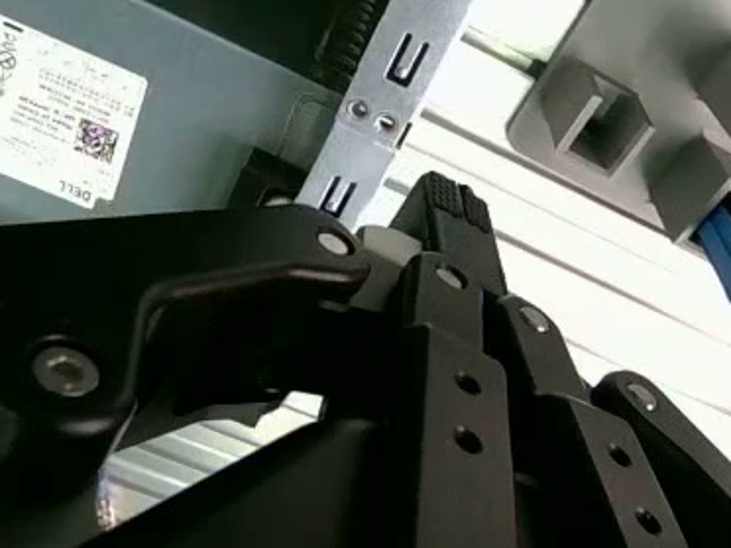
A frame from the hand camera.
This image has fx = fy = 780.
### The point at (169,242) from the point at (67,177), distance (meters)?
0.125 meters

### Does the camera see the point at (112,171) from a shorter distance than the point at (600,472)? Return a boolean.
False

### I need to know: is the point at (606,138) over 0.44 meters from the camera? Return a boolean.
False

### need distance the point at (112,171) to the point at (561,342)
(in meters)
0.133 meters

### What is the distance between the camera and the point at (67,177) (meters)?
0.208 meters

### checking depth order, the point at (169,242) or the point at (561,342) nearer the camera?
The point at (169,242)

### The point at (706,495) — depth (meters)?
0.102 meters

